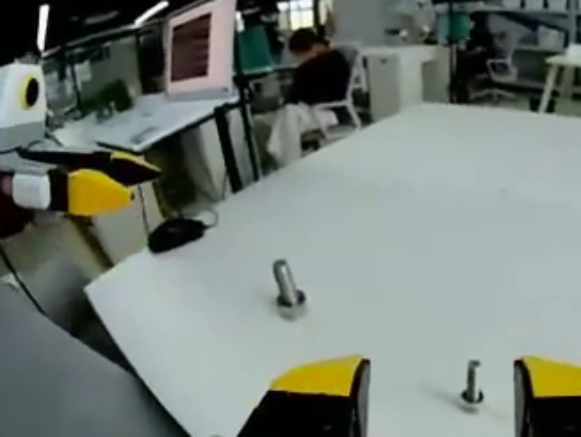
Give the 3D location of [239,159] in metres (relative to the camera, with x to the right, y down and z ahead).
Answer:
(-0.355, -0.384, 2.535)

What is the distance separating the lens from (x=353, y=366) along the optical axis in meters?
0.100

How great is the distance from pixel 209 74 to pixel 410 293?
26.91 inches

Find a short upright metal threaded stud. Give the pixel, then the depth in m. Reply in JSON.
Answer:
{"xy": [473, 387], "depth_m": 0.258}

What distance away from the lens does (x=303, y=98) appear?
8.052 feet

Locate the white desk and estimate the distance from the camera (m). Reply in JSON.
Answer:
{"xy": [578, 232], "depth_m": 0.419}

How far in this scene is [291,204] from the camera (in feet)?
2.298

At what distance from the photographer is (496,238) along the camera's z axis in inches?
18.34

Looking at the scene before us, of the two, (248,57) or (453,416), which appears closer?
(453,416)

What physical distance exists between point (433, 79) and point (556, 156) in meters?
3.444

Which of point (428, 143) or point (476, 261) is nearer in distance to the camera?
point (476, 261)

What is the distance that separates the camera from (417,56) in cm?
343.0

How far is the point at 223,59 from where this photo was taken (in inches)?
30.95

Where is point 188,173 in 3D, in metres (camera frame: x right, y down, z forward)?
(-0.782, -0.310, 2.747)

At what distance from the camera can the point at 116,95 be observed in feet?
9.915

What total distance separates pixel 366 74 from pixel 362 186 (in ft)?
10.589

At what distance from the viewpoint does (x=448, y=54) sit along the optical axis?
3.637 meters

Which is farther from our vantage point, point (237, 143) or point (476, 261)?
point (237, 143)

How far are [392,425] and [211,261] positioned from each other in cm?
38.0
